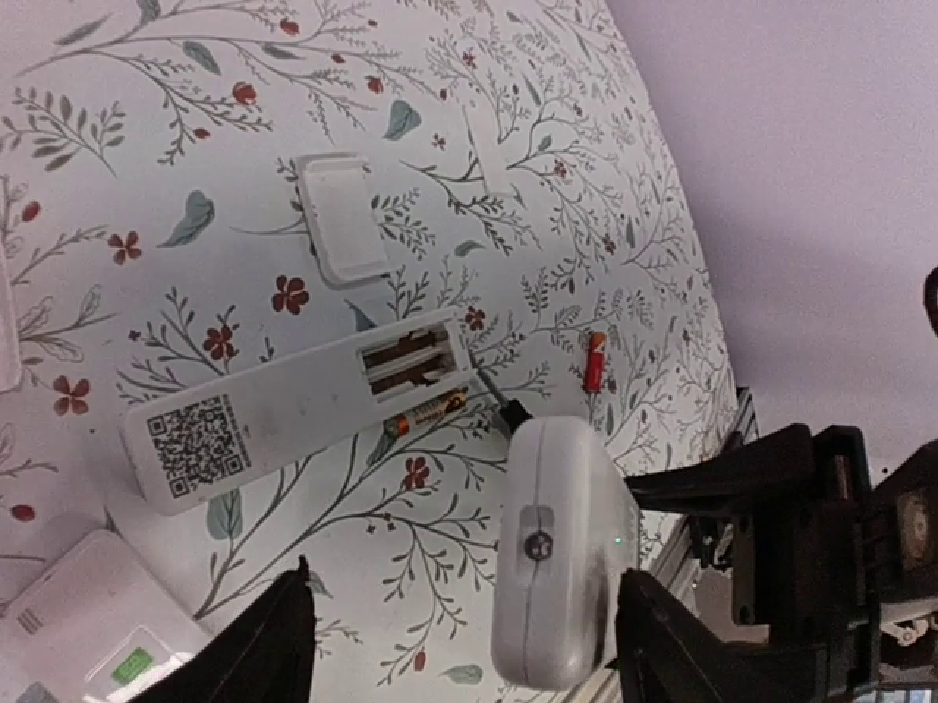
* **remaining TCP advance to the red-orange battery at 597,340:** 24.4 cm.
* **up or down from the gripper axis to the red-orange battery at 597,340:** Down.
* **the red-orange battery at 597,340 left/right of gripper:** Right.
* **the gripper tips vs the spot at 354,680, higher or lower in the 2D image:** Higher.
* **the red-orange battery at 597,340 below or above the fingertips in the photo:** Above.
